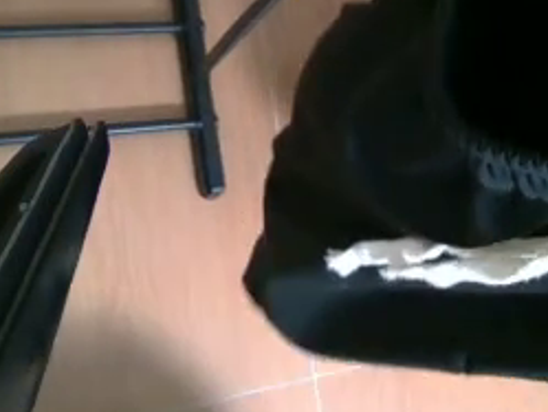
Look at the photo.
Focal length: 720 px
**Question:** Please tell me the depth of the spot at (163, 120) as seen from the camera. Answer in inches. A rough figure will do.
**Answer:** 48 in

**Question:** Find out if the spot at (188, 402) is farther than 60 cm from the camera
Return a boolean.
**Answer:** true

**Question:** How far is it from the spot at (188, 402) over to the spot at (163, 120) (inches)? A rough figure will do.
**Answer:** 18 in

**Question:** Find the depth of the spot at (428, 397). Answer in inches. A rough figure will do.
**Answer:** 52 in

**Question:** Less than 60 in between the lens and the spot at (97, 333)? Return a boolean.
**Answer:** true

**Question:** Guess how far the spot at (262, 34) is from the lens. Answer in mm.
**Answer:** 1339 mm

